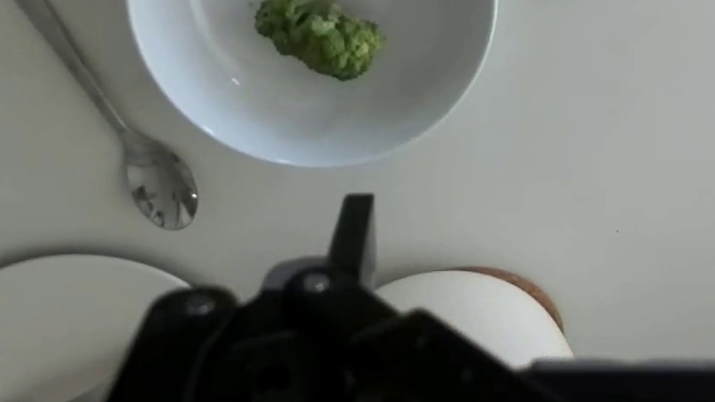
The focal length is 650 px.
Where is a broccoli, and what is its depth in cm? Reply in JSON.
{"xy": [313, 32], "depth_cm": 33.7}
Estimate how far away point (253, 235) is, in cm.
44.3
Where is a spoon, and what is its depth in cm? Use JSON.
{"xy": [159, 178], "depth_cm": 38.9}
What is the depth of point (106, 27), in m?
0.358
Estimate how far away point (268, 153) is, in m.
0.366
